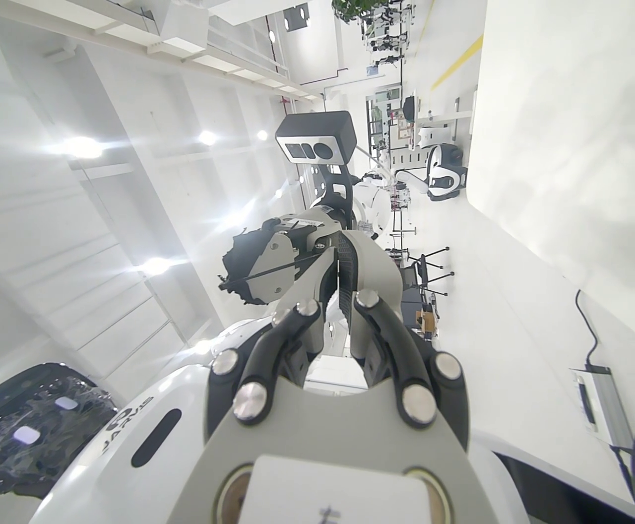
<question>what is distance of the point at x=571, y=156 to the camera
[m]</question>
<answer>0.23 meters.</answer>
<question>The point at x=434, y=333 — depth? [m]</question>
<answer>4.15 meters.</answer>
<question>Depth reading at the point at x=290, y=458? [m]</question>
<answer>0.05 meters.</answer>
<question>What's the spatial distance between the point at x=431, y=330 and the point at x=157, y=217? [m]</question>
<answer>5.01 meters.</answer>
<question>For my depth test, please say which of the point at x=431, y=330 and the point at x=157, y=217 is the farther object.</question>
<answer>The point at x=431, y=330.</answer>
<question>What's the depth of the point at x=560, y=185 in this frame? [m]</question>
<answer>0.25 meters.</answer>
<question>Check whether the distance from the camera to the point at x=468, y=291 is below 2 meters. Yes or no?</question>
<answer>No.</answer>
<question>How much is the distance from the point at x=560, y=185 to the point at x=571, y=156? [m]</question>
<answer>0.03 meters.</answer>
